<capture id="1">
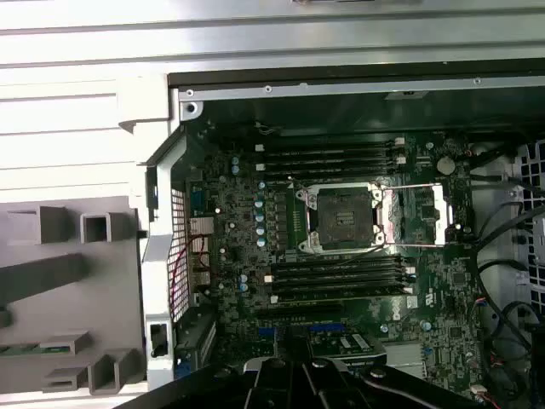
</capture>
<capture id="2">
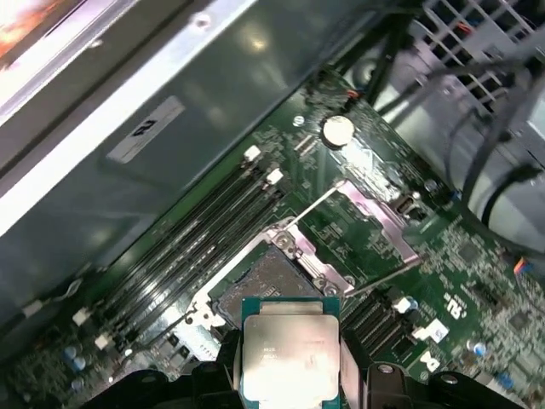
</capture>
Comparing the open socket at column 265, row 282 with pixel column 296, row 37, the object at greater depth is the open socket at column 265, row 282.
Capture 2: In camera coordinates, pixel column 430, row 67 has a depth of 25 cm.
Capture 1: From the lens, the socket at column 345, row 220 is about 36 cm away.
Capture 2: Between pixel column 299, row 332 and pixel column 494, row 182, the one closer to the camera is pixel column 299, row 332.
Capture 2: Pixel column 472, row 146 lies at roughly 25 cm from the camera.
